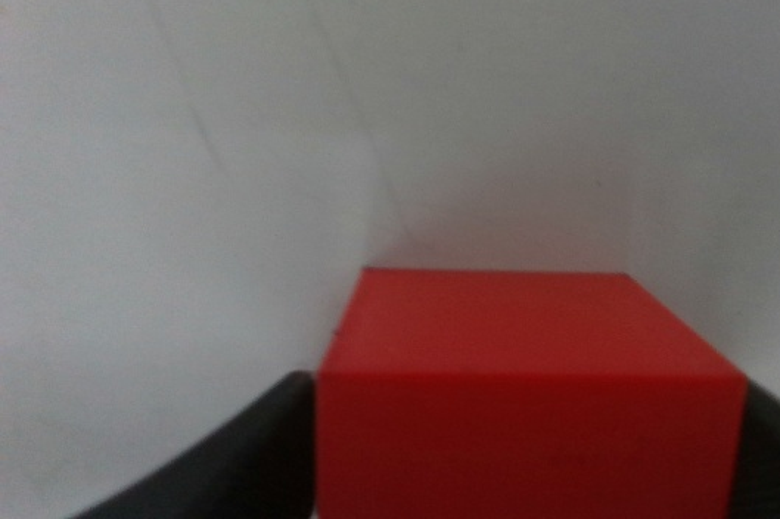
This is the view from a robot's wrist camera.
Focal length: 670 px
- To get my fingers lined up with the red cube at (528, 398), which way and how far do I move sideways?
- right 0.001m
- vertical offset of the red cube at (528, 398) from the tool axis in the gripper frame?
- up 0.022m
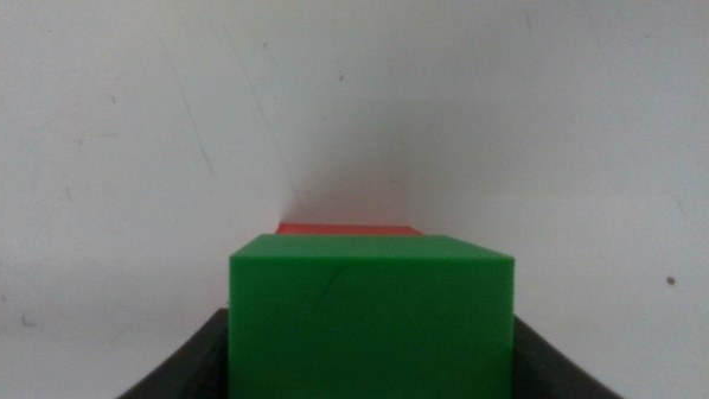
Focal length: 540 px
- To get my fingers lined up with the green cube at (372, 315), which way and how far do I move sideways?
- right 0.002m
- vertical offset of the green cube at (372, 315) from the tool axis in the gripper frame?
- up 0.016m
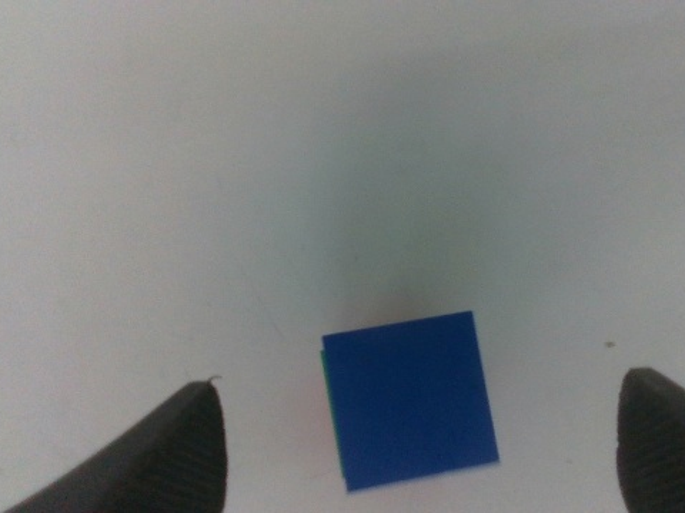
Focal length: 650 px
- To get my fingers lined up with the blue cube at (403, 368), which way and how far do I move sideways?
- left 0.003m
